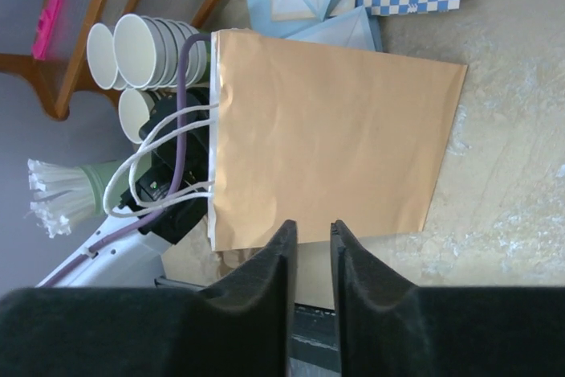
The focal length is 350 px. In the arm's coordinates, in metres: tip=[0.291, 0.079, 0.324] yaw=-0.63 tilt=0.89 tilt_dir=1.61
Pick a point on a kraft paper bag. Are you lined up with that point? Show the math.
Kraft paper bag: at (335, 115)
Spot straight below the gripper: (484, 150)
Gap right in the picture ≈ -0.105 m
Gap up in the picture ≈ 0.040 m
Picture right, in the arm's axes = (cos(yaw), sin(yaw)) = (cos(-0.63), sin(-0.63)) = (0.808, -0.589)
Picture up, in the arm's axes = (-sin(yaw), cos(yaw)) = (0.589, 0.808)
Move = gap right × picture right + gap up × picture up = -0.105 × (0.808, -0.589) + 0.040 × (0.589, 0.808) = (-0.061, 0.094) m
New position = tip + move = (0.291, 0.079) + (-0.061, 0.094) = (0.230, 0.173) m
Length of the move = √((-0.061)² + 0.094²) = 0.112 m
Lined up (within 0.02 m)? 0.112 ≥ 0.02, so no
